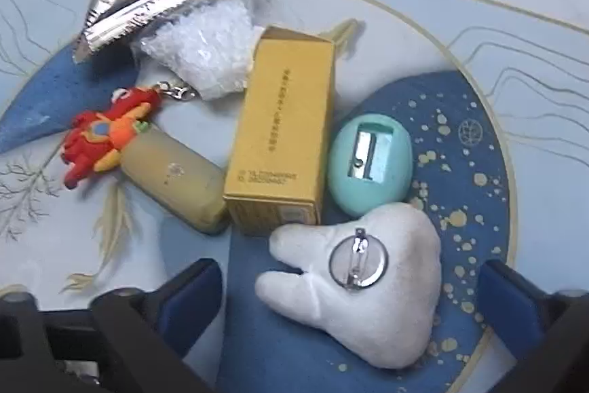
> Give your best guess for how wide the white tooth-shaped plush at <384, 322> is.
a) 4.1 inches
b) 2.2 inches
b) 2.2 inches
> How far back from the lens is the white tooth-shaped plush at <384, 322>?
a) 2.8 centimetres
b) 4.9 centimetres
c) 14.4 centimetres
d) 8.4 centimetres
c) 14.4 centimetres
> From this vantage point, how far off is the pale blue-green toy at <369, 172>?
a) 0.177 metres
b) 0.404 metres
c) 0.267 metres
a) 0.177 metres
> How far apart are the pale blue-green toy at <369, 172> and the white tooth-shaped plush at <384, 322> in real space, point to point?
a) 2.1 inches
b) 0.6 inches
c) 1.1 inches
a) 2.1 inches
